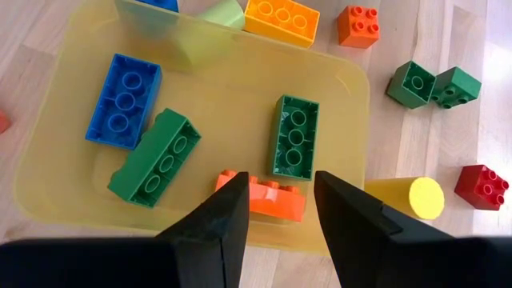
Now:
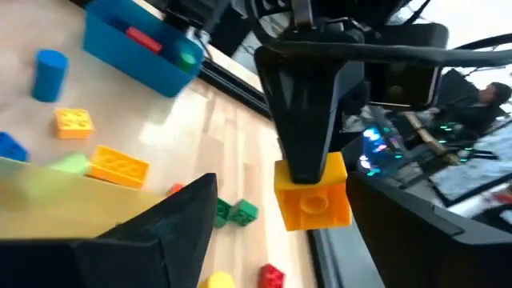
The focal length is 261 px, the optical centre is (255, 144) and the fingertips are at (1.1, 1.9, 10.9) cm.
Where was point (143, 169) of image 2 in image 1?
[311, 21]
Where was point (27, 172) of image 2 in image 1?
[180, 25]
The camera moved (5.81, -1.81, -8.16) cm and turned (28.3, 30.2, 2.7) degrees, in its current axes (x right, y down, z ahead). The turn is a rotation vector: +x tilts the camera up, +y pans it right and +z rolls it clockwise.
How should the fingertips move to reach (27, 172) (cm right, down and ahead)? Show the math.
In image 1: (180, 25)
Lens distortion: small, but the parallax is too slight for a reliable depth
Depth ≈ 21.8 cm
Right of the camera ≈ -19.4 cm
Down from the camera ≈ 2.3 cm
Offset = (right, down, depth) - fingertips = (-19.4, 2.3, 21.8) - (1.1, 1.9, 10.9) = (-20.5, 0.4, 10.9) cm
Is that point where the fingertips would close? no
